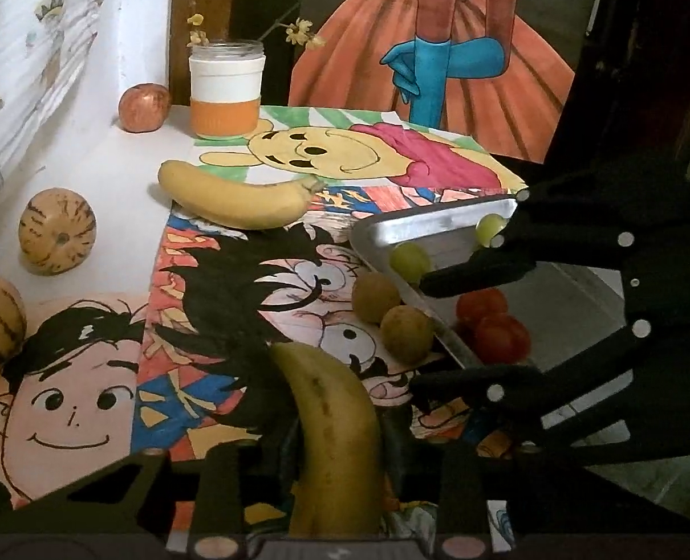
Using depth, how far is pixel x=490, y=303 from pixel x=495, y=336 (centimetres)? 2.6 cm
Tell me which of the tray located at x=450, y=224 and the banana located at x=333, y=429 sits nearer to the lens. the banana
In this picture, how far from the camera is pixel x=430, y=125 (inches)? 31.6 in
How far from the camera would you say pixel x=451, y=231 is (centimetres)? 32.3 cm
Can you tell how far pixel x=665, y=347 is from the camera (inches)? 4.5 in
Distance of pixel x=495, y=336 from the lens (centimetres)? 20.3 cm
